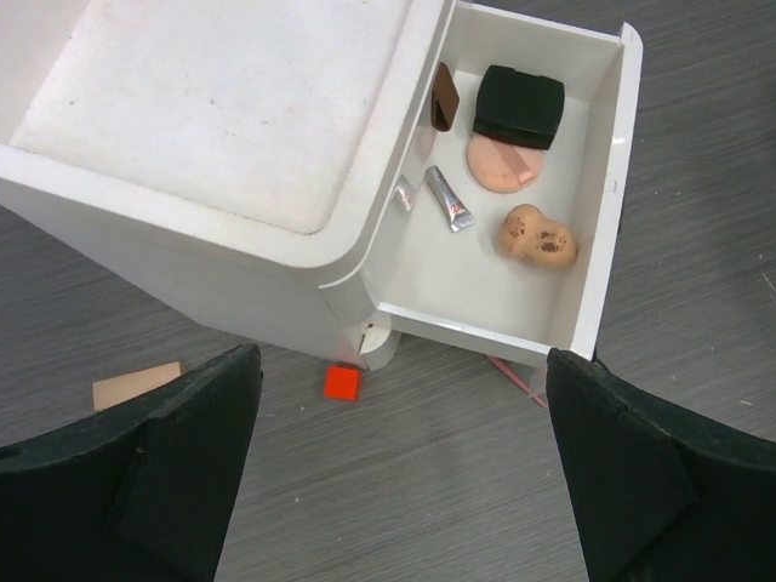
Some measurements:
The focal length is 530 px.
Looking at the image, the black compact is positioned relative to the drawer located at (466, 297) in this vertical direction: up.
Decreasing the gripper's distance from the black compact requires a lateral move to the right.
To line up with the gripper, the drawer located at (466, 297) must be moved to the left in this image.
